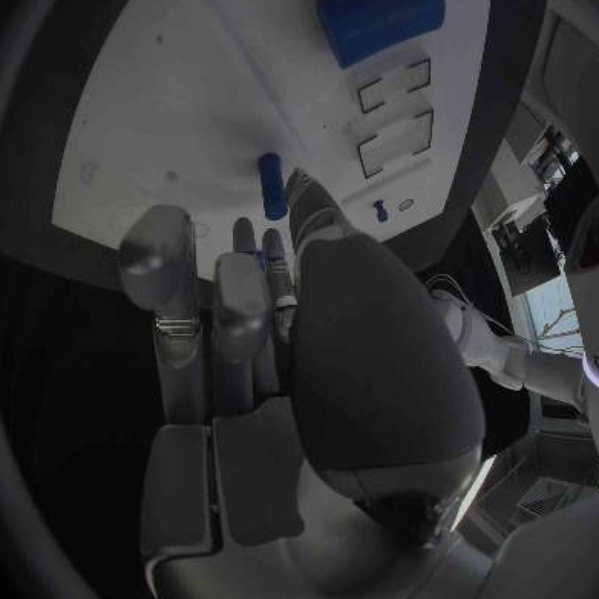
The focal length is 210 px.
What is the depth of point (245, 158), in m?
0.14
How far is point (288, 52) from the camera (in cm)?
9.3
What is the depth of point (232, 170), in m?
0.14
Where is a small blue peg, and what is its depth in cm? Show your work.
Pixel: (273, 184)
Opposite edges: (268, 154), (276, 219)
Span in pixels = sqrt((276 - 268)^2 + (219 - 154)^2) = 65 px
True span: about 4.1 cm
Depth = focal length * true span / span in pixels = 210 * 4.1 / 65 = 13.2 cm
